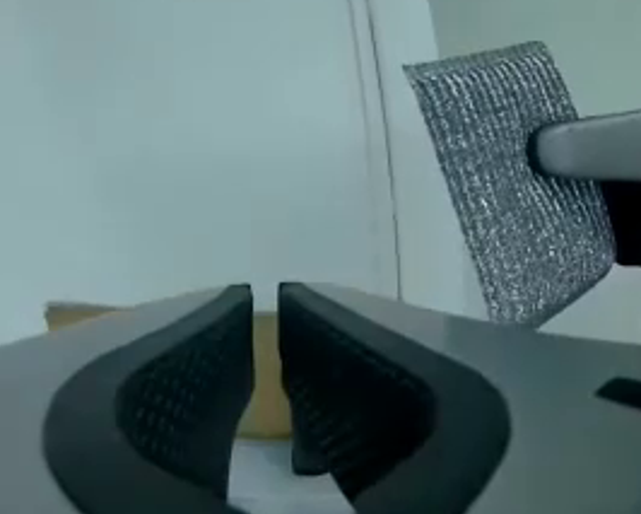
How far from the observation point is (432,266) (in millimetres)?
597

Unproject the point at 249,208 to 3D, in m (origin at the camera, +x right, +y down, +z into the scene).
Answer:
(-0.111, -0.073, 0.570)

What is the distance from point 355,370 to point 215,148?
52.3 cm

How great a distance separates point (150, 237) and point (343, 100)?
0.388 metres

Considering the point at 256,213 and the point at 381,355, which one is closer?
the point at 381,355

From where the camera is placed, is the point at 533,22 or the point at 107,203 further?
the point at 533,22

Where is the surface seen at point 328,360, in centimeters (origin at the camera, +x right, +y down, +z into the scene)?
(0.2, 2.7, 10.0)

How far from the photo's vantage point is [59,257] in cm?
56.1

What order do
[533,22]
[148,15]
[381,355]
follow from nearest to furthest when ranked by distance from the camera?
[381,355]
[148,15]
[533,22]

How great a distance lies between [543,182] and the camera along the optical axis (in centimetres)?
13.9

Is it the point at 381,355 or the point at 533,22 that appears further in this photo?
the point at 533,22

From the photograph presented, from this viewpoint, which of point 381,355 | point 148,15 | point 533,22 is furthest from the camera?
point 533,22

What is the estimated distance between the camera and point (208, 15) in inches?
19.23

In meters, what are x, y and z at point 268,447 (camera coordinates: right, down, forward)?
(-0.071, 0.302, 0.589)

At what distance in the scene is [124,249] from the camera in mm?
566

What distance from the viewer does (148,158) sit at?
1.766ft

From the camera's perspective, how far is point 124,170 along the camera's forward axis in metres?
0.539

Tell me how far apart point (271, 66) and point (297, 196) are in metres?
0.217

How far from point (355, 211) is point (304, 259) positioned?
0.358 feet

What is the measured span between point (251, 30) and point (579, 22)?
86.4 cm

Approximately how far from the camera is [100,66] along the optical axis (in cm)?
49.0

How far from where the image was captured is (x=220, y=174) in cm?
55.4

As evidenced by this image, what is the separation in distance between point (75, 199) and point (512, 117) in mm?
642
